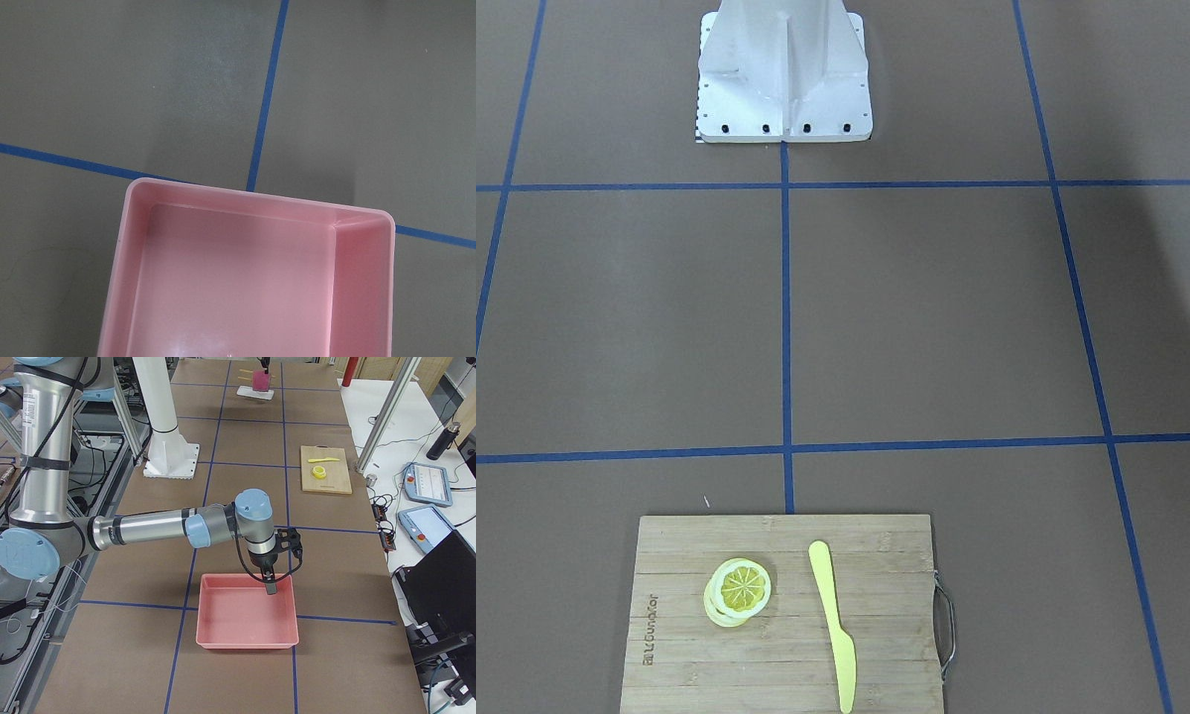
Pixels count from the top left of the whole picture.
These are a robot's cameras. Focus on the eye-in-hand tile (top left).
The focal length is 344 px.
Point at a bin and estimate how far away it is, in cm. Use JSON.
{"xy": [364, 283], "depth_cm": 34.9}
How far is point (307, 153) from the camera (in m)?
0.429
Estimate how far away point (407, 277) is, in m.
0.424
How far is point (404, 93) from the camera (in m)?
0.465
